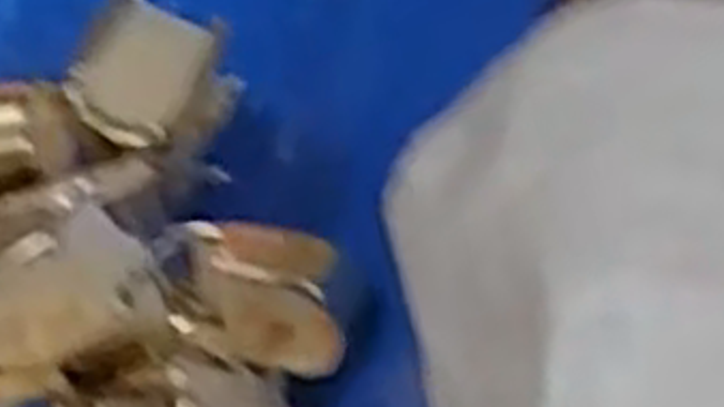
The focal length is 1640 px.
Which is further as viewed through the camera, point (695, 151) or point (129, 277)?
point (129, 277)

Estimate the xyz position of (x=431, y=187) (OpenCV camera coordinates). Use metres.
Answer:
(0.018, -0.004, 0.422)

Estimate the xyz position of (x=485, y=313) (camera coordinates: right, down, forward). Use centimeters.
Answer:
(2.8, 2.5, 37.4)

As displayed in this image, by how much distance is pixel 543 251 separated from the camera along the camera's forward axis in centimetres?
37.2

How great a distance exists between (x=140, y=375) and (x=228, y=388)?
3.2 cm

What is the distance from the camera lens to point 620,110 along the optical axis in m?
0.39

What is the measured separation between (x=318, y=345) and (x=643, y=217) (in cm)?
22.7

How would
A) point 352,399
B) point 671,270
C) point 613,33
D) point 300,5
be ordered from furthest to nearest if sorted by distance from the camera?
point 300,5 > point 352,399 > point 613,33 > point 671,270

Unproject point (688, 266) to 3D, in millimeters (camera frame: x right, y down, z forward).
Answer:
(73, 14, 369)

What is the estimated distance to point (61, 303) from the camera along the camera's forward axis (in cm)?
58.5

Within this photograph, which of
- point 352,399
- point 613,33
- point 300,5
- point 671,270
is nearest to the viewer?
point 671,270

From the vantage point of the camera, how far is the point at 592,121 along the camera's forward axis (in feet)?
1.28

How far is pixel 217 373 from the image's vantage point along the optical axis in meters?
0.57

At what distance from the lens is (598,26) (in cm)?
41.5

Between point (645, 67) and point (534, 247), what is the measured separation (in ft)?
0.19

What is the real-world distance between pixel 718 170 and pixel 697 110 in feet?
0.06

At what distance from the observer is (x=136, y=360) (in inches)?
23.12

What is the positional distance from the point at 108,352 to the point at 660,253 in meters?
0.27

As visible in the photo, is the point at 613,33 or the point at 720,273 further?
the point at 613,33

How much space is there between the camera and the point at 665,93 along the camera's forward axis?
39.4cm

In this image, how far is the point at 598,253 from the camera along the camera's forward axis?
1.209 feet

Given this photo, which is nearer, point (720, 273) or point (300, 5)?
point (720, 273)

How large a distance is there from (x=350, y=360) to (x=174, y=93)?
0.462 ft
